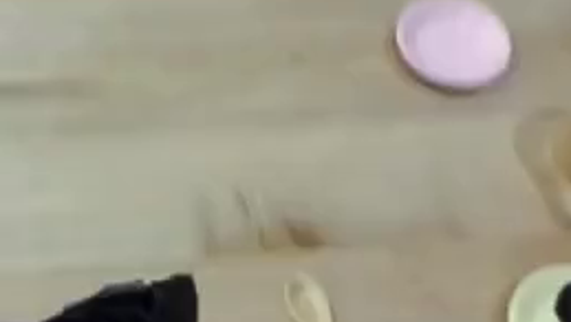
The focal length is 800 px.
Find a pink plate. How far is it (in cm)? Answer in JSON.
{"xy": [453, 34], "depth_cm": 56.3}
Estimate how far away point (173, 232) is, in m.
0.49
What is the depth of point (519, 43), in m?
0.57
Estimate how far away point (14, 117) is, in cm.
51.6
